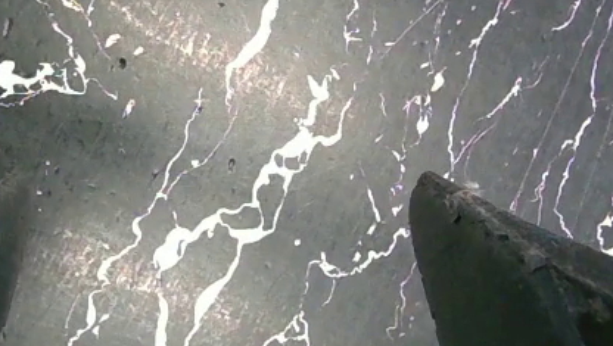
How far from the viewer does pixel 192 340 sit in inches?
11.24

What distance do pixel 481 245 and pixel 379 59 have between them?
0.194 meters

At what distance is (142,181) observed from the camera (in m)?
0.264

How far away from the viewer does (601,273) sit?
0.309ft

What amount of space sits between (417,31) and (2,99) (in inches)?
7.39

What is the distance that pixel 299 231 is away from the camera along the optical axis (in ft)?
0.975

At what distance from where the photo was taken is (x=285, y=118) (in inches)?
11.20

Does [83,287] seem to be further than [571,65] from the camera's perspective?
No

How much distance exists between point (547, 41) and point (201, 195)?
0.193 m

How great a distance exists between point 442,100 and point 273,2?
0.098m

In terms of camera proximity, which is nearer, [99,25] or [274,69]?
[99,25]

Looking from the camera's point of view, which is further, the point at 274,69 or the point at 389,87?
the point at 389,87

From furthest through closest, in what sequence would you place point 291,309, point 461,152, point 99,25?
point 461,152
point 291,309
point 99,25

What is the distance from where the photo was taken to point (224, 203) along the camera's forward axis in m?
0.280

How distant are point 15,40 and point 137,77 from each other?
0.165ft

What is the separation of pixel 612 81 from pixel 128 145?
0.256 metres

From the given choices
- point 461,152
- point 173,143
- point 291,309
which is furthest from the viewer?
point 461,152

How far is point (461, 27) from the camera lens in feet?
1.025

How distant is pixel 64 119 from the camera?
247mm

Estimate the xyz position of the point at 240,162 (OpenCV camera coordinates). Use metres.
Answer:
(-0.029, -0.005, 0.280)

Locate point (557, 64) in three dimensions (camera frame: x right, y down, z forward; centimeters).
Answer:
(12.7, -5.7, 33.9)

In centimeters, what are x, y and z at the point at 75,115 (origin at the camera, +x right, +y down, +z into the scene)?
(-9.4, -2.3, 24.8)

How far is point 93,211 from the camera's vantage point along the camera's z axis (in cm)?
25.8
